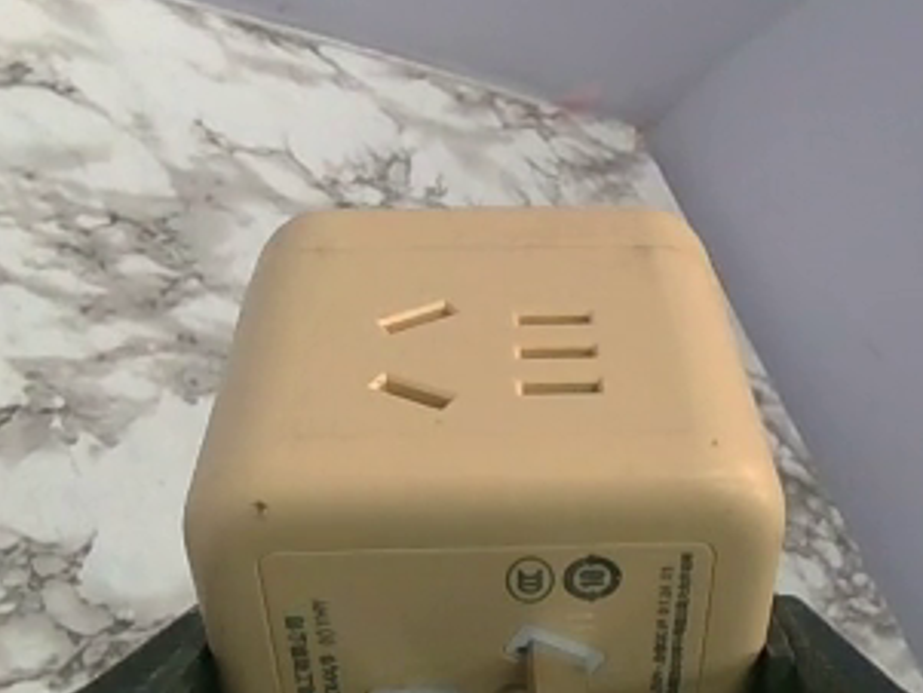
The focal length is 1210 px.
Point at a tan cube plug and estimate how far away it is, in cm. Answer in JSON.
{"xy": [486, 510], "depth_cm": 10.7}
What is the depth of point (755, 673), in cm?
12.6
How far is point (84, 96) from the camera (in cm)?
52.0
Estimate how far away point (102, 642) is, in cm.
40.1
